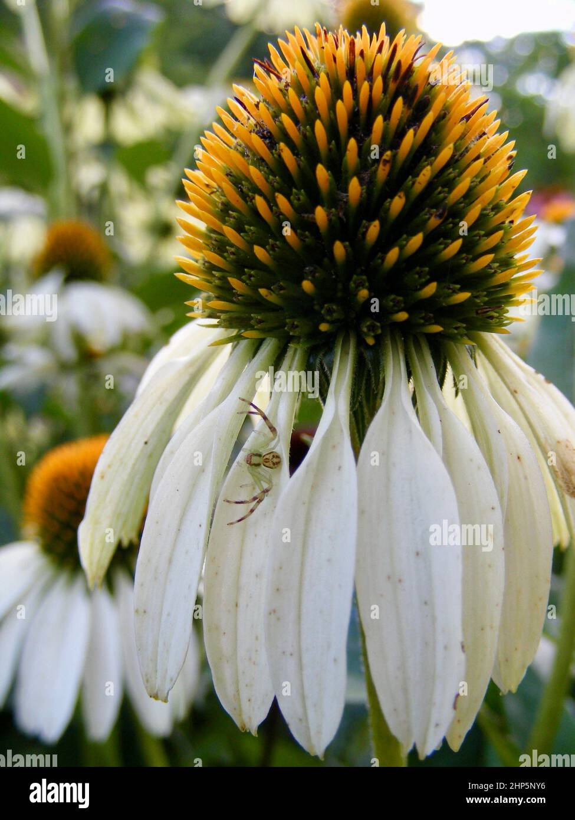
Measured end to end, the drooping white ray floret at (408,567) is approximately 4 centimetres.
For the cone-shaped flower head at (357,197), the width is 3 centimetres.
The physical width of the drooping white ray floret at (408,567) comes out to 1 centimetre.
